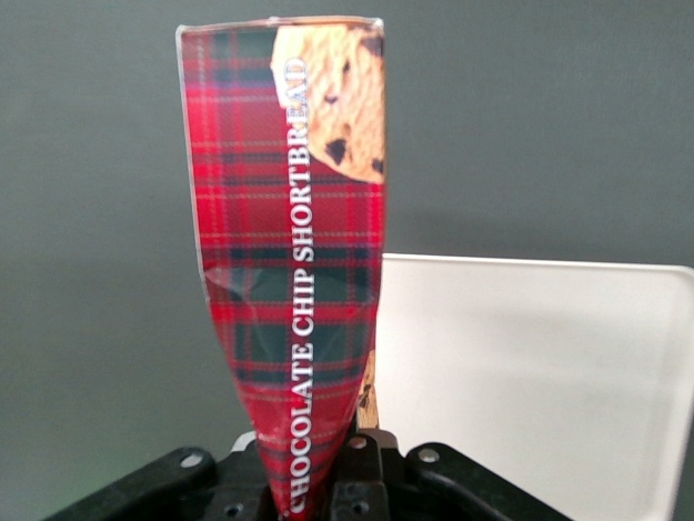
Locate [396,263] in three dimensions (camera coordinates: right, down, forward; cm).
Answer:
(4.3, 0.3, 37.3)

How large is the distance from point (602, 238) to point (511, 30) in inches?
7.09

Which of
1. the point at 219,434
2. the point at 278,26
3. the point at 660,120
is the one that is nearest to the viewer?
the point at 278,26

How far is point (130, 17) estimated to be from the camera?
0.35 metres

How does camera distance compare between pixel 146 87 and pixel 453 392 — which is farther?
pixel 453 392

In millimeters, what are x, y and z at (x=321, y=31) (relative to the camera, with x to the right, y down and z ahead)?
(-5, -46, 87)

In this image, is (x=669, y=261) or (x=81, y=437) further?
(x=81, y=437)

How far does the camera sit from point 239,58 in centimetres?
8.9

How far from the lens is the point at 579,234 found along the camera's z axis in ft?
1.16

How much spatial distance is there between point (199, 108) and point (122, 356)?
1.292 ft

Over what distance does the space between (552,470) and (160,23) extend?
0.52 meters

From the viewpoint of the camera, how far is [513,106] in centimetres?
33.6

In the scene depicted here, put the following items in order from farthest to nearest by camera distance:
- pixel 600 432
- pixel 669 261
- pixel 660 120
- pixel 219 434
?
pixel 219 434 > pixel 600 432 > pixel 669 261 > pixel 660 120

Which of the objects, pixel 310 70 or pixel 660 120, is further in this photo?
pixel 660 120

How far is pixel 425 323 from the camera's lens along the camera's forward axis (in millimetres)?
382

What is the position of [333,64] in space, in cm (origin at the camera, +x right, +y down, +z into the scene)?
(-0.3, -4.0, 8.8)

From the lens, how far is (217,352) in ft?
1.33

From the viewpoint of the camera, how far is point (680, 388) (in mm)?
363

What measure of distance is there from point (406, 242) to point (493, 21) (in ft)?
0.59

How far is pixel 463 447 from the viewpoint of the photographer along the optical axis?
40.3 centimetres

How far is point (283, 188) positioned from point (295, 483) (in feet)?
0.22

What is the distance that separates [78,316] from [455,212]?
0.36 m

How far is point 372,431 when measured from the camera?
12.9 cm
